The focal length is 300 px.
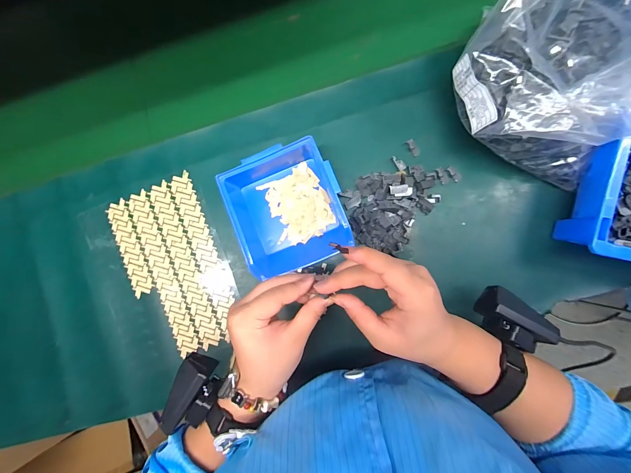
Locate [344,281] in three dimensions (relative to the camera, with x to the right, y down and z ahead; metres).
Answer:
(0.024, 0.038, 0.255)

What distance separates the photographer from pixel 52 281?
0.439 meters

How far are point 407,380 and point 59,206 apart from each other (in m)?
0.517

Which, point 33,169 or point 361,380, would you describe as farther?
point 33,169

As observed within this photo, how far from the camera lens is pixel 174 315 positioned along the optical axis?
415mm

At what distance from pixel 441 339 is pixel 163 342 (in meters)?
0.359

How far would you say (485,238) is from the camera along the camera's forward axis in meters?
0.383

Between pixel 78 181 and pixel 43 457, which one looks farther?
pixel 43 457

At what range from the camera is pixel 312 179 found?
39.6 centimetres

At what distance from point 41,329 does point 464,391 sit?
1.839 feet

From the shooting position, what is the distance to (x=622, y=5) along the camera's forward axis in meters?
0.289

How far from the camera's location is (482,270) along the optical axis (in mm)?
381

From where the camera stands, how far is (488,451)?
199mm

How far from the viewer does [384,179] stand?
0.376 meters

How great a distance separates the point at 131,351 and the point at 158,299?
85mm

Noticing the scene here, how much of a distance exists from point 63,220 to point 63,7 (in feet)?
1.132

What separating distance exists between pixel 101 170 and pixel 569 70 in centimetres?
57.2

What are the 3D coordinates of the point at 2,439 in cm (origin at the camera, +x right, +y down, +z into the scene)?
(-45.2, 29.3, 43.7)

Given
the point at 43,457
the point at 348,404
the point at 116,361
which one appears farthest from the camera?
the point at 43,457

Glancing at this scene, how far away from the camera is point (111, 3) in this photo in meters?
0.458

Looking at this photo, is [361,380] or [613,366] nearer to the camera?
[361,380]

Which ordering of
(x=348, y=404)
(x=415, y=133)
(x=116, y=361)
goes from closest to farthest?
(x=348, y=404), (x=415, y=133), (x=116, y=361)

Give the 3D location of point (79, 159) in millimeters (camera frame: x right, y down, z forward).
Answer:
(-345, -114, 444)
